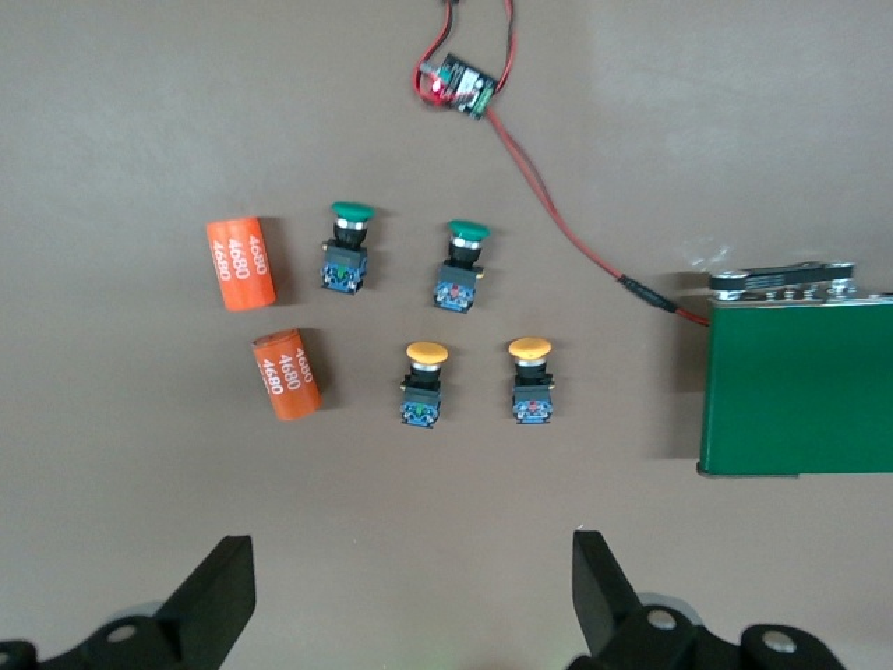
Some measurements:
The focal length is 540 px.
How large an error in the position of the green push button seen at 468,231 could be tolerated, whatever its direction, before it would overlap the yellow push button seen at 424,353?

roughly 10 centimetres

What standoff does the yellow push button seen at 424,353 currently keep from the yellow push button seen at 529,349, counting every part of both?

roughly 6 centimetres

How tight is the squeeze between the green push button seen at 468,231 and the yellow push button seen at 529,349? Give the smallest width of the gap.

roughly 10 centimetres

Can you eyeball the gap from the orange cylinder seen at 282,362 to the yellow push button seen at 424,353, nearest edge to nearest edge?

roughly 10 centimetres

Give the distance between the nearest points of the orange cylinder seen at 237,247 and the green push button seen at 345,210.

roughly 7 centimetres

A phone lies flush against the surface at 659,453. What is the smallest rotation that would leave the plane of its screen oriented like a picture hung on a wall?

roughly 90 deg

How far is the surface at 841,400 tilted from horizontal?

roughly 2 deg

